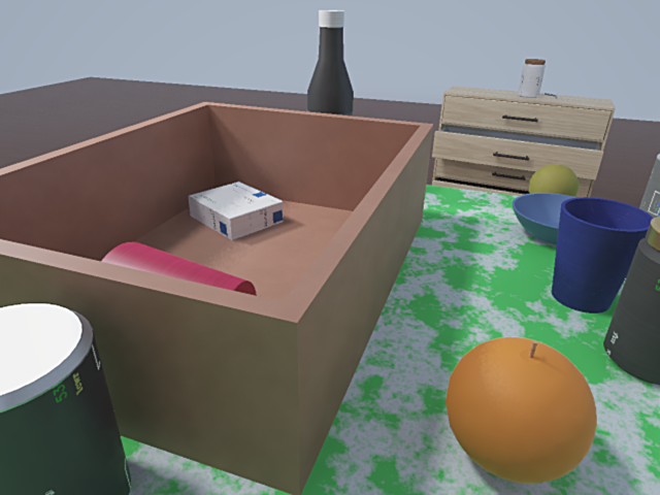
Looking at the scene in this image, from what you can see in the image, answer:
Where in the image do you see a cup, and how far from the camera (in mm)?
(595,251), 397 mm

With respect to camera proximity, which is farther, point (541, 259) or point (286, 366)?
point (541, 259)

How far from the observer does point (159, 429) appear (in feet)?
0.935

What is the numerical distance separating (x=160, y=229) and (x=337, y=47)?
303 mm

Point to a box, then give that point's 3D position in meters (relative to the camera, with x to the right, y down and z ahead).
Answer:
[235, 209], at (-0.107, -0.043, 0.544)

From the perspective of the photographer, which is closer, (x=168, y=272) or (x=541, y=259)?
(x=168, y=272)

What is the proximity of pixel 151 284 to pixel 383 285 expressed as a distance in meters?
0.218

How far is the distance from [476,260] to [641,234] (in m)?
0.160

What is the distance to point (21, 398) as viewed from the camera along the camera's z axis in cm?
18.7

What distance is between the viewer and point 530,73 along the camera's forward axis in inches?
72.17

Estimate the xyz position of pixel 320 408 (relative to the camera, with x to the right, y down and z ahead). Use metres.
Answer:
(-0.006, 0.093, 0.277)

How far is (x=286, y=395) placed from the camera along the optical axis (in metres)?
0.235

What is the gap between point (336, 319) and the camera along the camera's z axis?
278 millimetres

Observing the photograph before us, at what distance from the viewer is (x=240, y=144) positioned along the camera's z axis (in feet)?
2.060

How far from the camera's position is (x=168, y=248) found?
0.519 m

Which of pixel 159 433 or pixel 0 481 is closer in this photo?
pixel 0 481

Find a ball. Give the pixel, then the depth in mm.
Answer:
(555, 180), 605 mm

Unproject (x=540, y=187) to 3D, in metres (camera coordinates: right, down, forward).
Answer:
(0.270, -0.077, 0.615)

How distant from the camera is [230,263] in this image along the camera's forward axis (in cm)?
49.2

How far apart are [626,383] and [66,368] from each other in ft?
1.197
